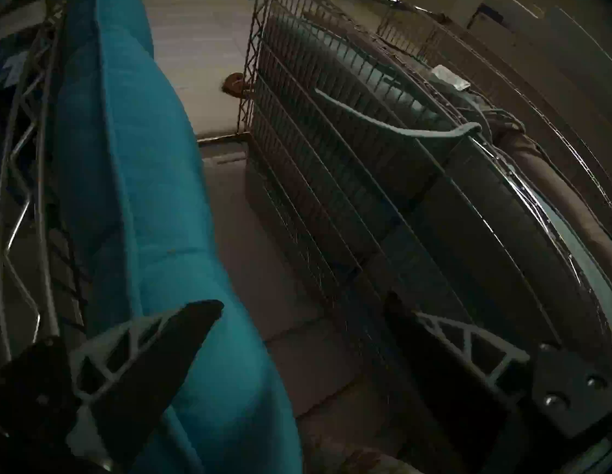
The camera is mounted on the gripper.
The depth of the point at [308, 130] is 50.1cm.
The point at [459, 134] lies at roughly 23.0cm from the camera.
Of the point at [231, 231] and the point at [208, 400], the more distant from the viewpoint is the point at [231, 231].
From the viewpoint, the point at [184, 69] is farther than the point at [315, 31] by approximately 60.0cm.
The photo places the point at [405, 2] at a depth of 59.3cm.
